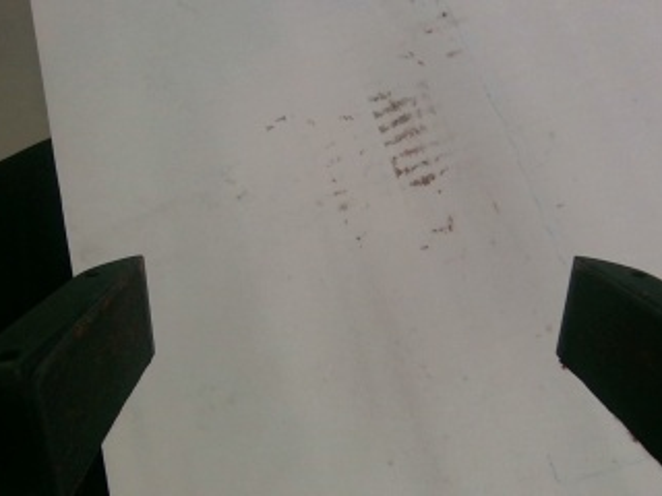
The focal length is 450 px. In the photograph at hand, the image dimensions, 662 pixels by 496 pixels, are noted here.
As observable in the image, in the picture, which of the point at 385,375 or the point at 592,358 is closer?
the point at 592,358

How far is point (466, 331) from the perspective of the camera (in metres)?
0.273

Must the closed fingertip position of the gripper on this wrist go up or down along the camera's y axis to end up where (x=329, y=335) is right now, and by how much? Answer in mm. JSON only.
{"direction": "down", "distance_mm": 47}

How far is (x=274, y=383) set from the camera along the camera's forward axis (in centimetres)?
27.1

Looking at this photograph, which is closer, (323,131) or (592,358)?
(592,358)

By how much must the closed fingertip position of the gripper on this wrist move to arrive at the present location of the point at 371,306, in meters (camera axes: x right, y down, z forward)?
(0.021, 0.030, 0.166)

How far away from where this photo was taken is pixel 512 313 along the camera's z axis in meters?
0.274

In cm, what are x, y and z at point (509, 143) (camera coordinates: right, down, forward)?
(11.6, -6.8, 29.6)

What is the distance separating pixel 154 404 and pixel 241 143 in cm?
17.8

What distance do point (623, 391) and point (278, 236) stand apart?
22.8cm

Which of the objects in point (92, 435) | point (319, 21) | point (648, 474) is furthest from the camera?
point (319, 21)

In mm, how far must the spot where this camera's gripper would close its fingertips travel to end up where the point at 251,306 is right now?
181

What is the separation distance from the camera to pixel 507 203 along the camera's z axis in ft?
0.944

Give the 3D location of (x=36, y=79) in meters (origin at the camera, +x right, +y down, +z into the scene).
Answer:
(-0.762, -0.436, 1.122)

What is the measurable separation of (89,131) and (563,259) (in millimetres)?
329

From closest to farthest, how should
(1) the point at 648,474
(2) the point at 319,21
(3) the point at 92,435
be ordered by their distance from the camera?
(3) the point at 92,435 < (1) the point at 648,474 < (2) the point at 319,21

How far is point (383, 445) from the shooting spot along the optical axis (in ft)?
0.857

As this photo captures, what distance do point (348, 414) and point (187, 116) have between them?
226 mm

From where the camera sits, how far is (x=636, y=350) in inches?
3.10

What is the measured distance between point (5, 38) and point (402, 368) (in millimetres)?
1427

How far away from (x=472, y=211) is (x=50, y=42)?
334 millimetres

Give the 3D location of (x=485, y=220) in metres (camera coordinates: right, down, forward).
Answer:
(0.096, -0.018, 0.286)

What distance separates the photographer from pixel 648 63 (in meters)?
0.304

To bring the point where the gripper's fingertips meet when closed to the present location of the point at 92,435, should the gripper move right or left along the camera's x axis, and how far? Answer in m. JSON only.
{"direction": "left", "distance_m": 0.042}

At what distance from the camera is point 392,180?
0.295m

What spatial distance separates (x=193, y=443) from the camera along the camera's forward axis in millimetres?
266
